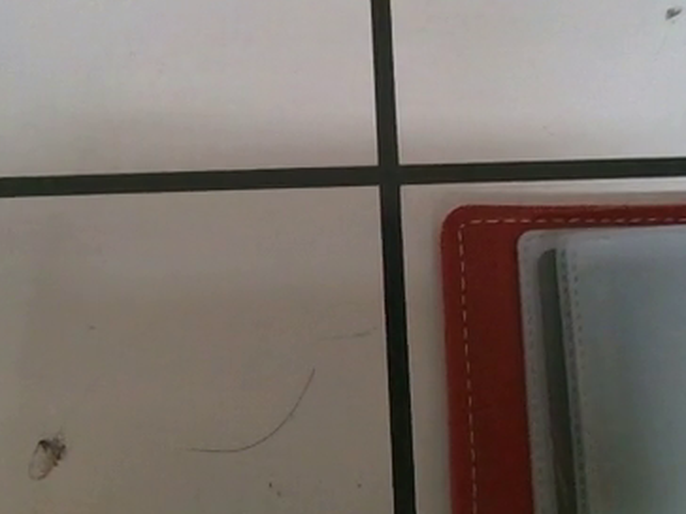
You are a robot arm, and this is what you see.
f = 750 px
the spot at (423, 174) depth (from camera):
0.140 m.
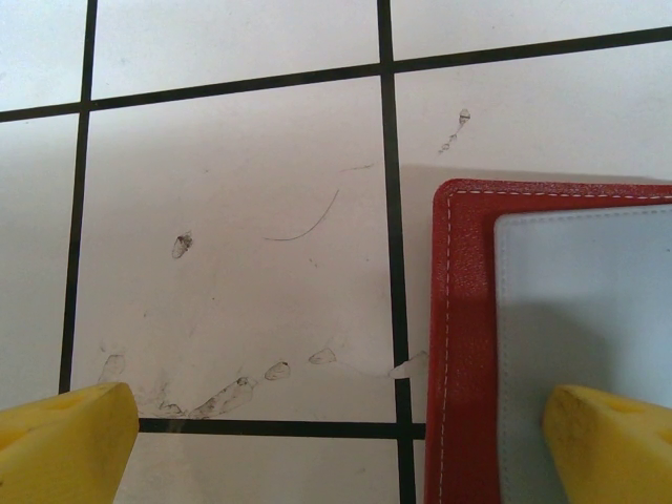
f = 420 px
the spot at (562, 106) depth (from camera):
0.109 m.
